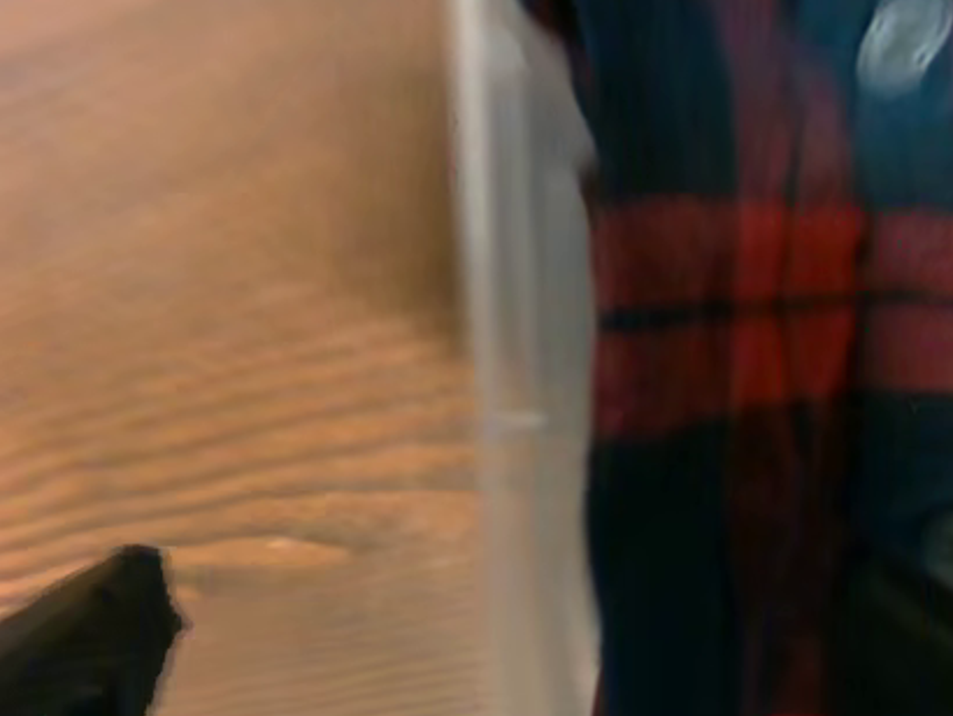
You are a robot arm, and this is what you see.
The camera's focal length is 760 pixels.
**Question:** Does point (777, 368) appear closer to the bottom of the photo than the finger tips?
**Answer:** No.

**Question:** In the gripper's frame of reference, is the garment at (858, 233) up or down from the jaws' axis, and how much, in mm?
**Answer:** Seen from the wrist camera, the garment sits off the gripper axis vertically, at 4 mm up.

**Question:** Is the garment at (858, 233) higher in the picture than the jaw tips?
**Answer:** Yes.

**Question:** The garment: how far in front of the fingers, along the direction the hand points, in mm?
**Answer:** The axial distance from the jaws to the garment is 118 mm.

